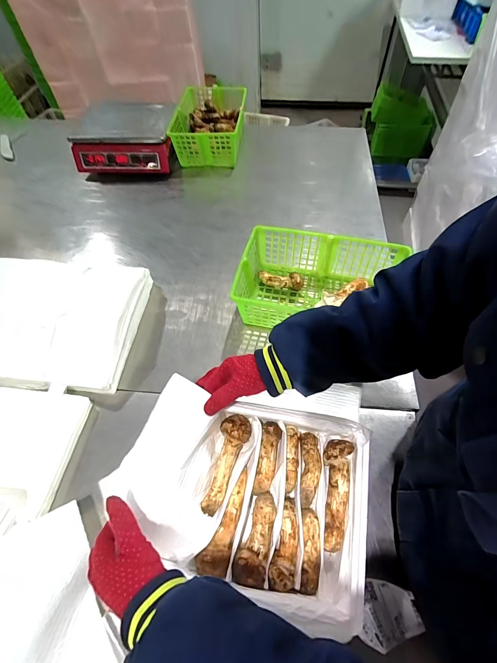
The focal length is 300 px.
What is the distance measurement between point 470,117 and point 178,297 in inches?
50.60

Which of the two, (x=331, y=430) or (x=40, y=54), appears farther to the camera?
(x=40, y=54)

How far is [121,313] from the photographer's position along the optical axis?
0.629m

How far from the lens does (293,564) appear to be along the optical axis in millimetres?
336

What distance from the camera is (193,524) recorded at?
373 mm

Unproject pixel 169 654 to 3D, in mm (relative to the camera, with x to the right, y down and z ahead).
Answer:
(-57, 233, 200)

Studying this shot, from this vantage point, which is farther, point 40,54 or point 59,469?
point 40,54

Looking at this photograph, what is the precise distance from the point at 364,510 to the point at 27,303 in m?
0.723

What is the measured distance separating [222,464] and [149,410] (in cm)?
23.8

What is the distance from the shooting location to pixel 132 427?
21.79 inches

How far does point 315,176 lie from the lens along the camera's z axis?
928 millimetres

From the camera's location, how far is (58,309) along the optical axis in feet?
2.092

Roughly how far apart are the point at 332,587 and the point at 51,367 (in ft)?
1.962

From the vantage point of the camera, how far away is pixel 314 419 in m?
0.408

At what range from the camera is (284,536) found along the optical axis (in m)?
0.354

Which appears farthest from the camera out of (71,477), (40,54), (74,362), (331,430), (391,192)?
(391,192)

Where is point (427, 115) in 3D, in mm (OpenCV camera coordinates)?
(1013, -1206, 1702)

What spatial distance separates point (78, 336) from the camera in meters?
0.612

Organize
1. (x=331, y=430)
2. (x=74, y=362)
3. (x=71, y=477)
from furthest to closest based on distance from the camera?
(x=74, y=362), (x=71, y=477), (x=331, y=430)

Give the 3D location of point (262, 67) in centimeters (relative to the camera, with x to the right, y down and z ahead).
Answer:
(9.8, -169.7, 203.1)

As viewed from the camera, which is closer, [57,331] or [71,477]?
[71,477]

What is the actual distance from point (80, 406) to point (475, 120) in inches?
60.86

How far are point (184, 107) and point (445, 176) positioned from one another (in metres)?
0.955
